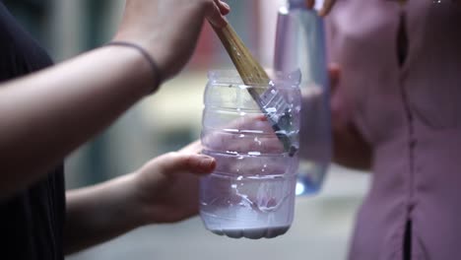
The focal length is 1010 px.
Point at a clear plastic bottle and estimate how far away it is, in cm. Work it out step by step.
Position in the image: (247, 160)
Opposite edges: (233, 71), (253, 238)
Apparent span = √((253 − 233)² + (238 − 71)²) = 168 px
True span ≈ 15.2 cm
Depth = focal length × true span / apparent span = 1010 × 15.2 / 168 = 91.4 cm
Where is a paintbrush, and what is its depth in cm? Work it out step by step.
Position in the image: (261, 86)
Opposite edges: (224, 27), (296, 150)
Apparent span = √((296 − 224)² + (150 − 27)²) = 143 px
True span ≈ 12.3 cm
Depth = focal length × true span / apparent span = 1010 × 12.3 / 143 = 86.9 cm
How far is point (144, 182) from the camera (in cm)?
97.4
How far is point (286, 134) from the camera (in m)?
0.89
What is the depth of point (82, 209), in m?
0.98
